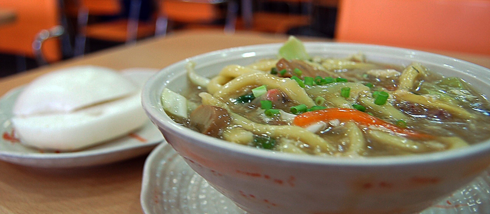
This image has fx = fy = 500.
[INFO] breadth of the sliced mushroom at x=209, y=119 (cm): 1.9
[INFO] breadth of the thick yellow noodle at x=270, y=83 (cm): 0.7
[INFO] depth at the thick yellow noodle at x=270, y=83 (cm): 26.4
